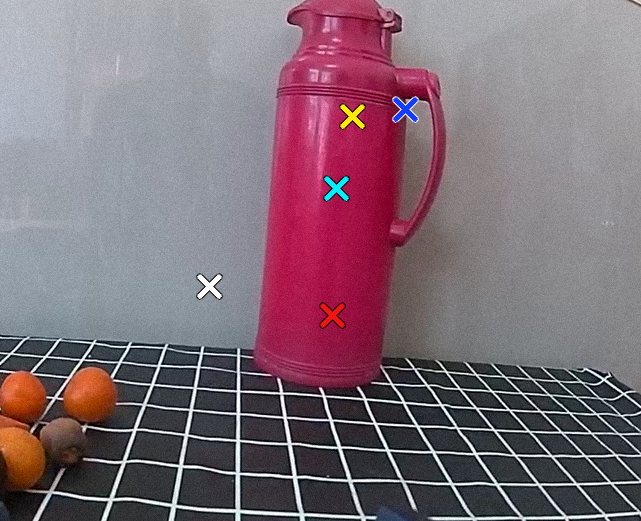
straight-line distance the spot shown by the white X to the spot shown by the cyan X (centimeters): 20.0
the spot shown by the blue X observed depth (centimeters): 53.1
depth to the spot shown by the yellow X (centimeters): 50.8
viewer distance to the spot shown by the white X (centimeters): 62.5
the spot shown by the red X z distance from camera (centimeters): 53.3
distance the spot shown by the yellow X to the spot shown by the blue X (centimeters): 6.0
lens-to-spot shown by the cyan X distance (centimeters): 51.9
